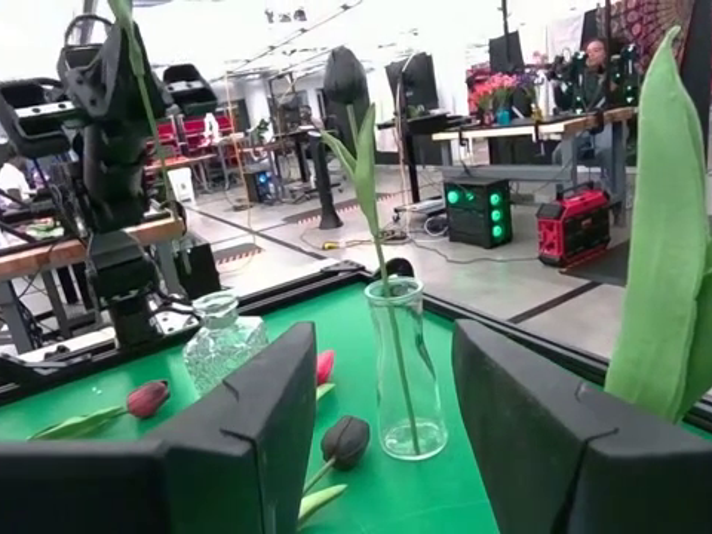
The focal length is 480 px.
1. If this photo were flipped vertically, would the slim vase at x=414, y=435 appear on the left or right side of the gripper?
right
2. A gripper heading camera-left to come level with the slim vase halts here. Which error is this, overshot or stopped short?
overshot
